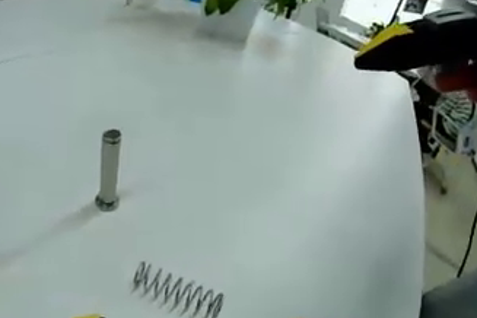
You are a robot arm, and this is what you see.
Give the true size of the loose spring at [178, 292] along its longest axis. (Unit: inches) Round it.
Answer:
approximately 2 inches
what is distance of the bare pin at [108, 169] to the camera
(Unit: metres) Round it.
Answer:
approximately 0.19 metres
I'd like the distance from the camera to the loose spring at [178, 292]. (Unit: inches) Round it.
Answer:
approximately 7 inches
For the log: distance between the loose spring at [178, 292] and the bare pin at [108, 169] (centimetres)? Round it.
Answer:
approximately 9 centimetres
